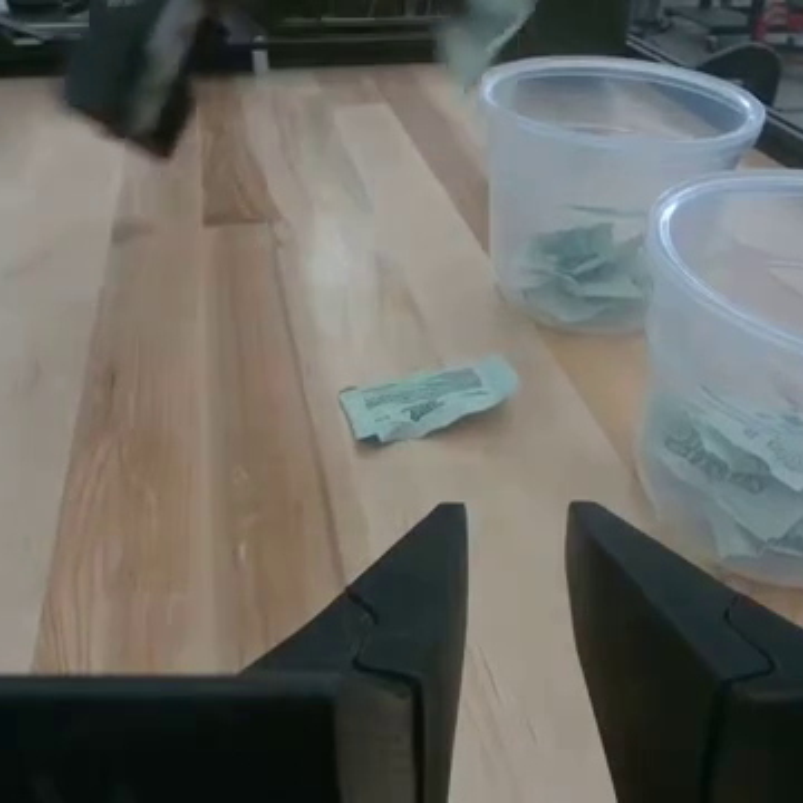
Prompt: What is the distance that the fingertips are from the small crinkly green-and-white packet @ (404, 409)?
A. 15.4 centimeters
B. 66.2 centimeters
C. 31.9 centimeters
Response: A

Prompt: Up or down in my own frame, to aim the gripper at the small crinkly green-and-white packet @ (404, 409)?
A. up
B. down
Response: B

